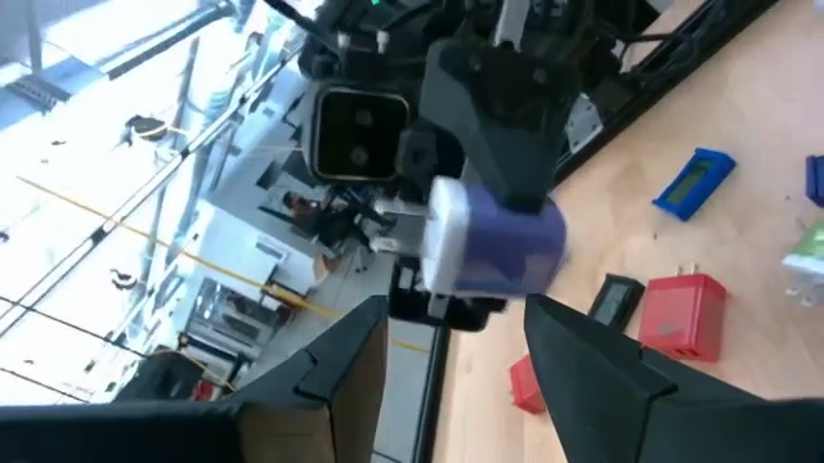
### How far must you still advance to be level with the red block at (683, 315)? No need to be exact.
Still 16 cm.

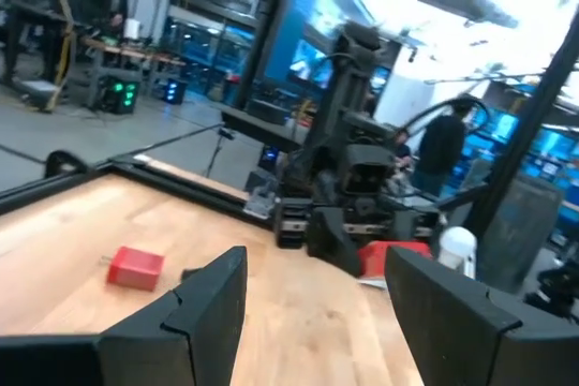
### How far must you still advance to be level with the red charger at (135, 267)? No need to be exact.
Still 25 cm.

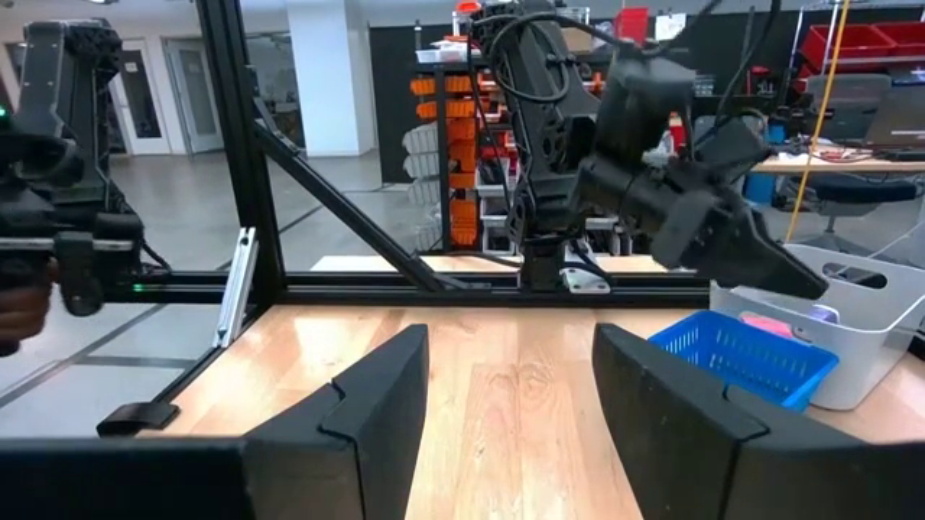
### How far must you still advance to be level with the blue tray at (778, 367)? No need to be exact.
Still 24 cm.

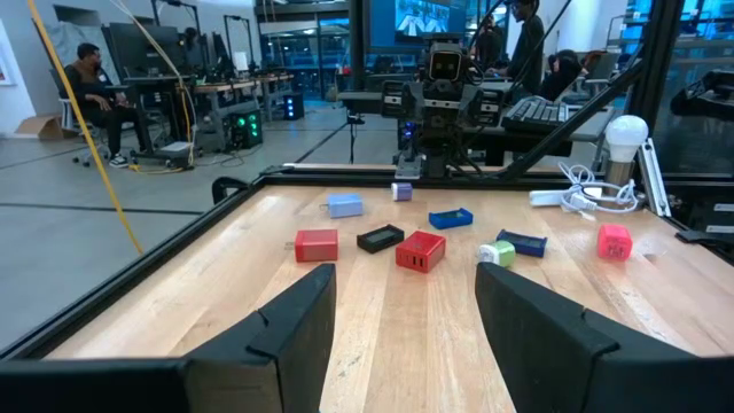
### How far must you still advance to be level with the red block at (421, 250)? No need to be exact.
Still 32 cm.

